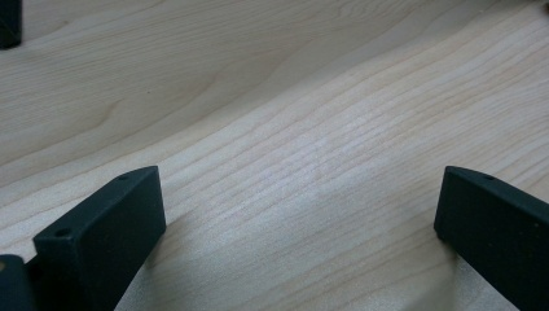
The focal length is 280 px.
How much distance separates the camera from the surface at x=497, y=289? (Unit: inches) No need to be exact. 3 inches.
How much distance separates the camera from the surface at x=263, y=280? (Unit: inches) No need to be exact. 5 inches.
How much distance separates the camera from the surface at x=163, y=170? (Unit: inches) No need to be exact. 6 inches.
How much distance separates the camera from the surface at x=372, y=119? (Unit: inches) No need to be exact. 7 inches.
